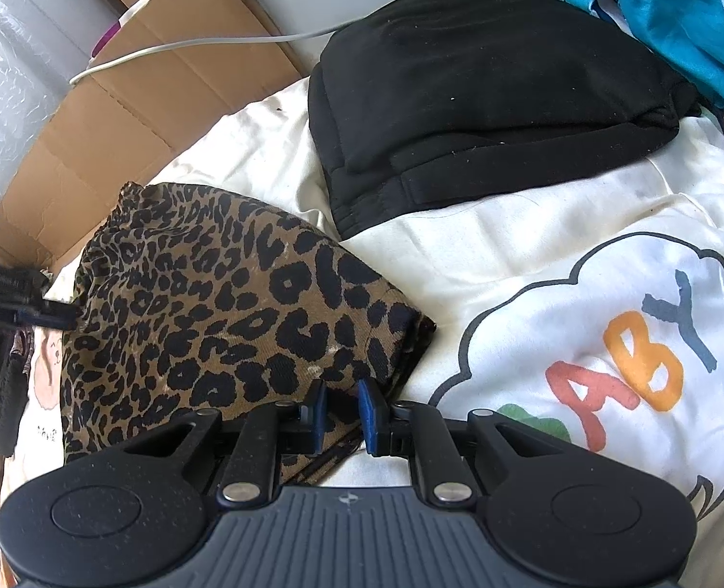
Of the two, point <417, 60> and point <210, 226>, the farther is point <210, 226>.
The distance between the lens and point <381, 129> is 7.8 inches.
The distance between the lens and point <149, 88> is 14.2 inches.
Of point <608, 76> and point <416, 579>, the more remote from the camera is point <608, 76>.
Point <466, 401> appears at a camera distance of 5.4 inches.
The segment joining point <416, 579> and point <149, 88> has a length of 21.3 inches.
